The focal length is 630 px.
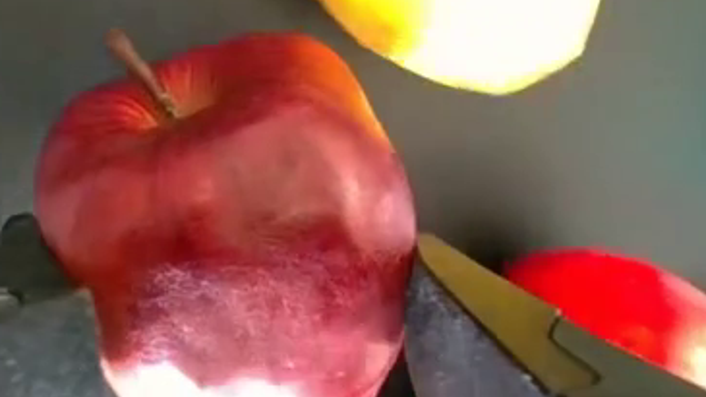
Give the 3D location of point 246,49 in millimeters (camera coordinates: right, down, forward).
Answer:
(-18, -25, 105)

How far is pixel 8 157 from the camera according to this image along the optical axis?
140mm

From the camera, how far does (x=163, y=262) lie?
0.08 metres

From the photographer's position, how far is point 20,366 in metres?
0.06

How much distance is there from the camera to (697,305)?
17.6cm

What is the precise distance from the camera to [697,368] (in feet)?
0.53

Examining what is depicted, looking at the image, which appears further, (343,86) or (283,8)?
(283,8)

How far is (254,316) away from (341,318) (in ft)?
0.04

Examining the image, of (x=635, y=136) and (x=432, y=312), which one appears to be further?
(x=635, y=136)

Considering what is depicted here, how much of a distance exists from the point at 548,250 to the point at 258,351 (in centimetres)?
14.8

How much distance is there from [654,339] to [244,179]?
12.3 centimetres

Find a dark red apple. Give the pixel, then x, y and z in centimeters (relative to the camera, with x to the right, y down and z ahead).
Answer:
[233, 268], at (-1.6, 0.9, 8.3)

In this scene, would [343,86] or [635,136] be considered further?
[635,136]

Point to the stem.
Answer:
(136, 68)

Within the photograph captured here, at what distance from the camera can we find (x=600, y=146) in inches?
8.26

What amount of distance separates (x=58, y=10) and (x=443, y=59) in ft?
0.28

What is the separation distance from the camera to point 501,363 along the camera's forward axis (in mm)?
73

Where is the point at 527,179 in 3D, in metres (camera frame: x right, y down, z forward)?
(0.051, -0.006, 0.203)

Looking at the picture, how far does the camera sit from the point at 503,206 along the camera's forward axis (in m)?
0.20
